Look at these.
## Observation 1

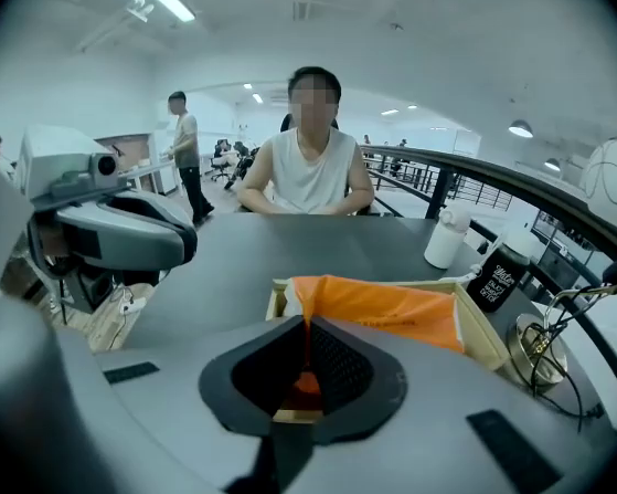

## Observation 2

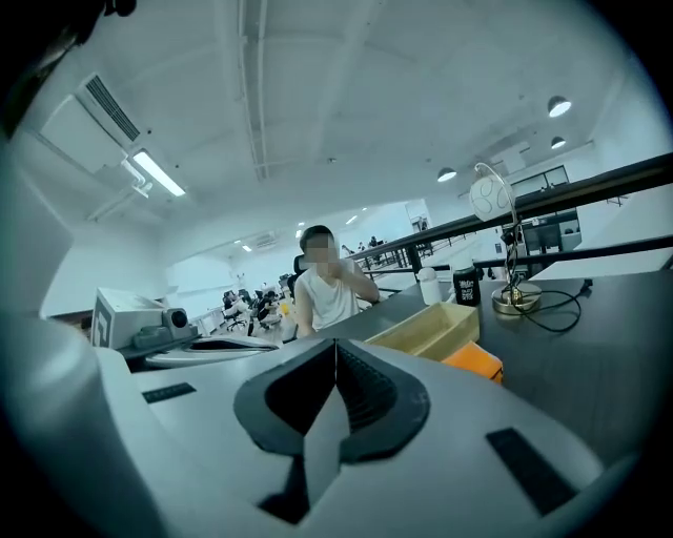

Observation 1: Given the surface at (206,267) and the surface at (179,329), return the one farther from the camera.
The surface at (206,267)
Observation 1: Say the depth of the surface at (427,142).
~355.1cm
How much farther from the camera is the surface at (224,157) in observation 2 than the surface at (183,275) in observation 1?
185.6cm
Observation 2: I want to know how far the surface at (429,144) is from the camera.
~314.2cm
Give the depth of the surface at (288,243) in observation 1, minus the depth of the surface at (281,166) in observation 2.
-261.2cm
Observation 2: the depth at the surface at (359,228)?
~512.7cm
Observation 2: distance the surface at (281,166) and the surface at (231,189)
~121.4cm
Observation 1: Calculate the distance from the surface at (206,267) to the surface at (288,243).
~18.5cm
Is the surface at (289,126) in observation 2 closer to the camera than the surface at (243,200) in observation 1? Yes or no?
No
